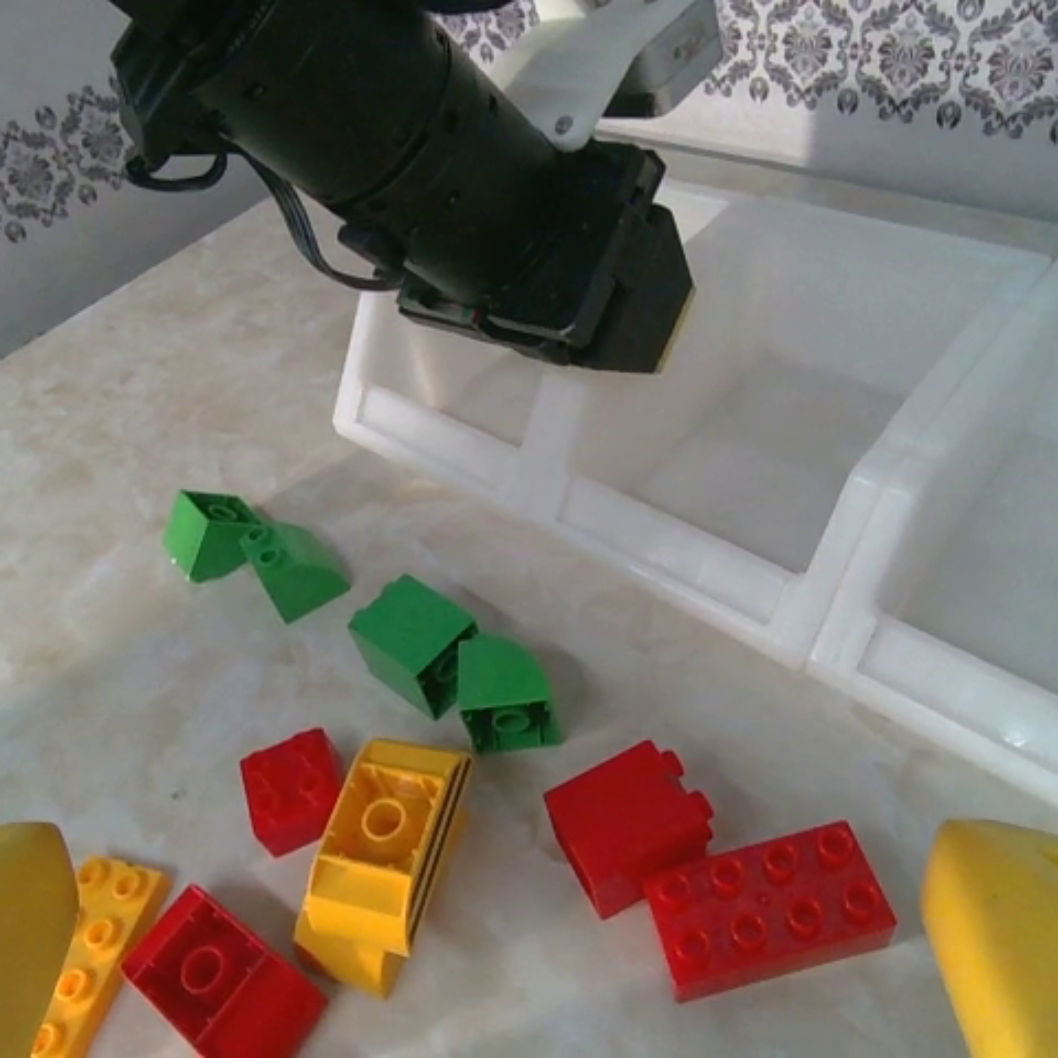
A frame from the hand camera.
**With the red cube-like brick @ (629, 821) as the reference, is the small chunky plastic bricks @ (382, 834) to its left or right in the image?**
left

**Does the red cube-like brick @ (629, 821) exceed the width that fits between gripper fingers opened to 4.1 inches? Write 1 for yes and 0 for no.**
0

